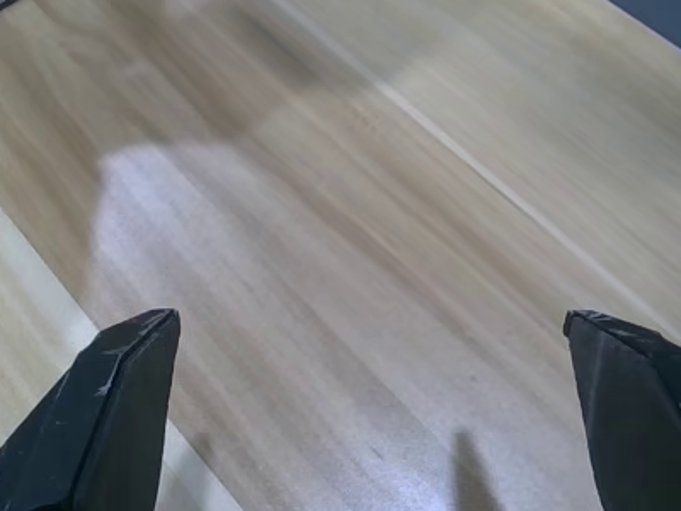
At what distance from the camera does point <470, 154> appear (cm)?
25 cm
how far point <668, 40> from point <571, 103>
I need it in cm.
5 cm
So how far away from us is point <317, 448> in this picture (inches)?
8 in
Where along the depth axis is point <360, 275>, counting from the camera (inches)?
9 in
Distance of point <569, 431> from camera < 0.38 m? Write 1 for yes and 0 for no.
1
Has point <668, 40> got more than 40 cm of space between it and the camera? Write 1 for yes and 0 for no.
0
